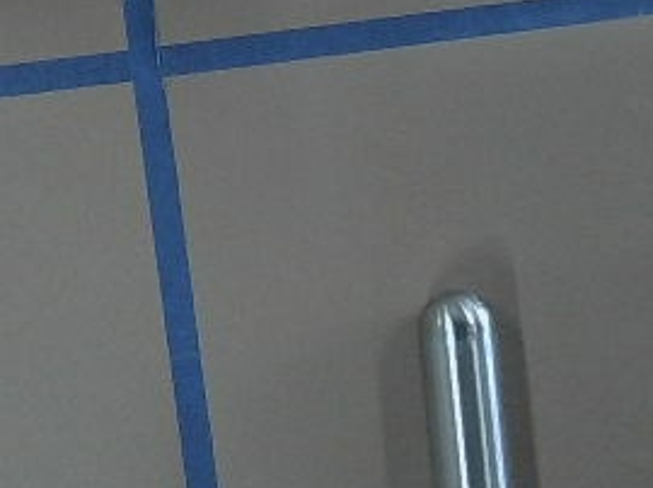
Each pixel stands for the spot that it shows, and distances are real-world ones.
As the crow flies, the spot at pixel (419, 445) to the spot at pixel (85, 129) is 147 mm.
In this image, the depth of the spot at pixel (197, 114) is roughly 348 mm.
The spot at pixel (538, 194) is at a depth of 364 mm.
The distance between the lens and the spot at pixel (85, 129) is 345 mm.
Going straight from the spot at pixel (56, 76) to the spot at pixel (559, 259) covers 170 mm.
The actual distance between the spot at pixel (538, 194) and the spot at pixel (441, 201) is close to 31 mm.
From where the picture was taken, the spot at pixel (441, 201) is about 361 mm away.
